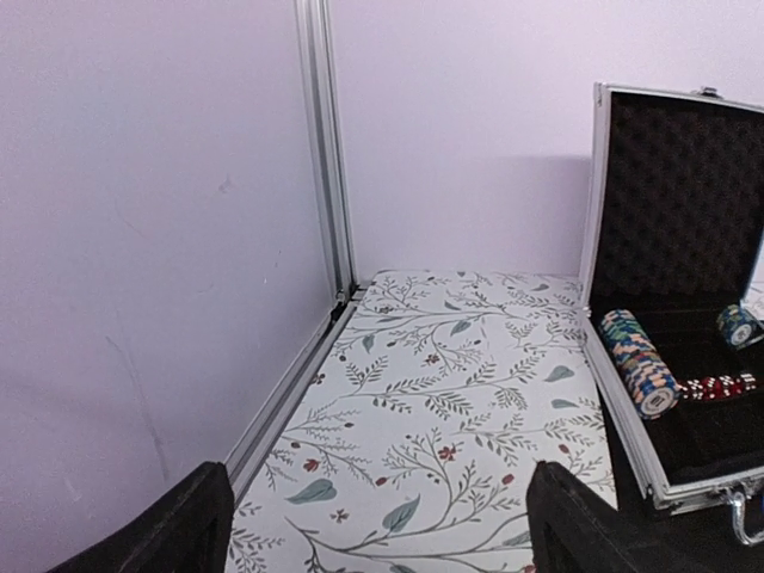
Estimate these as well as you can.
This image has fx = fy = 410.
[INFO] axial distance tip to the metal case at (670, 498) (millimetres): 39
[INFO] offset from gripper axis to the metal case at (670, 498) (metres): 0.169 to the right, 0.100 down
